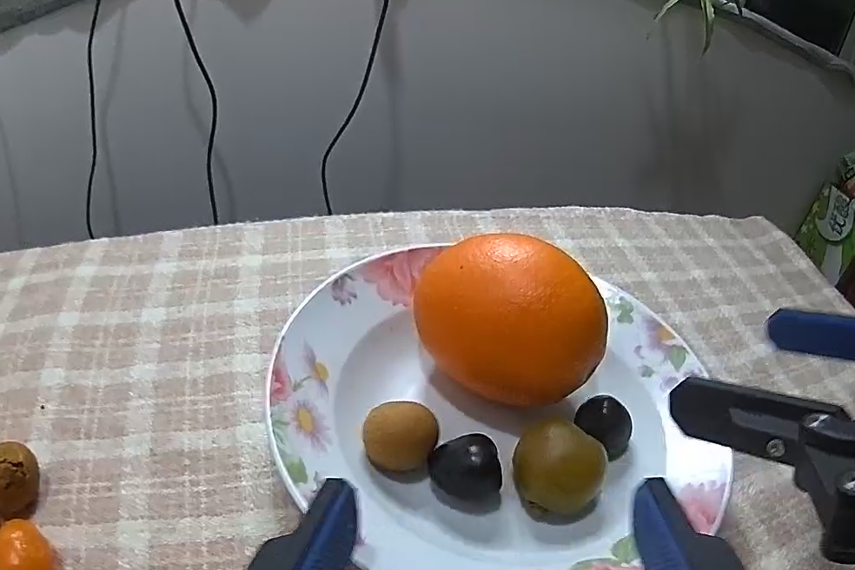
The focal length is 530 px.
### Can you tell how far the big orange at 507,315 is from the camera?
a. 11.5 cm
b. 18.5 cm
b

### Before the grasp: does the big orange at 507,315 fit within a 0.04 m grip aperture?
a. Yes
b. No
b

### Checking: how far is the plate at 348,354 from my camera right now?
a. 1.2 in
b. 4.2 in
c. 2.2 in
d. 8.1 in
d

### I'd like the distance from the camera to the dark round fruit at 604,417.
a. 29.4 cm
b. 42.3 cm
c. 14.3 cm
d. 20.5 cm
d

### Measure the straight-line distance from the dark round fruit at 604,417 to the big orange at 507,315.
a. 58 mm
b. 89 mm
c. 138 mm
a

